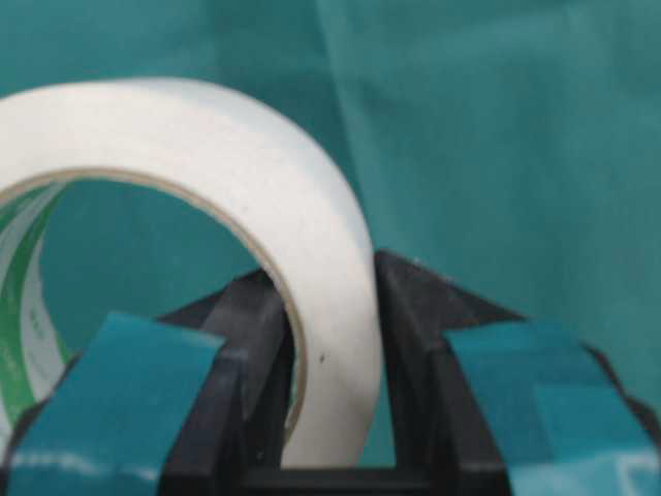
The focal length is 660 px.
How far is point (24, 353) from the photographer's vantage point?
0.544 feet

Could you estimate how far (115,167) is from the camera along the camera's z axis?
0.373ft

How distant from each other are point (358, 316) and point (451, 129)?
20.7 centimetres

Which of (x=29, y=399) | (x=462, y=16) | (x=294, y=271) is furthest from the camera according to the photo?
(x=462, y=16)

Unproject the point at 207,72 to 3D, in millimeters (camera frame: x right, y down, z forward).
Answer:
(-53, -81, 312)

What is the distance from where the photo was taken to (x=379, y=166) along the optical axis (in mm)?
316

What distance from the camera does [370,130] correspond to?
31.4 cm

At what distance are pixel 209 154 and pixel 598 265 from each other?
25.6 cm

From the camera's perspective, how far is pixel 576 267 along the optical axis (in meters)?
0.318

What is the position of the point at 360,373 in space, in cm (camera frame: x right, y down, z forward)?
(0.8, 2.6, 13.0)

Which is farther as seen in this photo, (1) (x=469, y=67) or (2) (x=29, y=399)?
(1) (x=469, y=67)

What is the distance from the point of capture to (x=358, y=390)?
130 millimetres

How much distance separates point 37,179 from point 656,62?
0.290m

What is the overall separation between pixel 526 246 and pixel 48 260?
236 millimetres

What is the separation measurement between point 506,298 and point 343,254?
0.720 feet

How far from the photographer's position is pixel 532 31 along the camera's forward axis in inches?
12.03

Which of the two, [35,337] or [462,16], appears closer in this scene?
[35,337]

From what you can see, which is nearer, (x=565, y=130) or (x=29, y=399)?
(x=29, y=399)

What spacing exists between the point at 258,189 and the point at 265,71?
20.9 centimetres

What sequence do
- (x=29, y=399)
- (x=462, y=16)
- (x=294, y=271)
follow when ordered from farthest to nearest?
(x=462, y=16) > (x=29, y=399) > (x=294, y=271)

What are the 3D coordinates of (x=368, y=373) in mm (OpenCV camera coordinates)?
(10, 26, 130)

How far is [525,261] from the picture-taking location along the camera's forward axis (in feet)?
1.049

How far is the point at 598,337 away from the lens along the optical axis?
0.322 m
